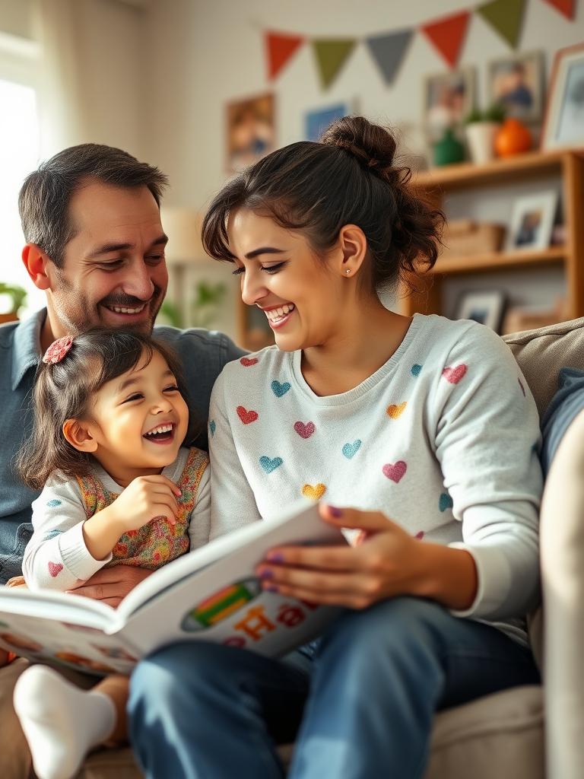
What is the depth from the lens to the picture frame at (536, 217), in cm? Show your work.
Opposite edges: (532, 193), (532, 250)
Physical size across the line of sight ≈ 24.4 cm
Size in the image = 250 − 193 = 57 px
Focal length ≈ 1000 px
Depth = focal length × physical size / size in the image = 1000 × 24.4 / 57 = 428.1 cm
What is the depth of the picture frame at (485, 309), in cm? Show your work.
Opposite edges: (459, 302), (505, 313)
Physical size across the line of sight ≈ 20.8 cm
Size in the image = √((505 − 459)² + (313 − 302)²) = 47 px
Depth = focal length × physical size / size in the image = 1000 × 20.8 / 47 = 442.6 cm
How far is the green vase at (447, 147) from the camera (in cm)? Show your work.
Opposite edges: (448, 127), (448, 166)
Physical size across the line of sight ≈ 17.2 cm
Size in the image = 166 − 127 = 39 px
Depth = focal length × physical size / size in the image = 1000 × 17.2 / 39 = 441.0 cm
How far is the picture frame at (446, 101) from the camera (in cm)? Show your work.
Opposite edges: (433, 74), (433, 142)
Physical size across the line of sight ≈ 31.1 cm
Size in the image = 142 − 74 = 68 px
Depth = focal length × physical size / size in the image = 1000 × 31.1 / 68 = 457.4 cm
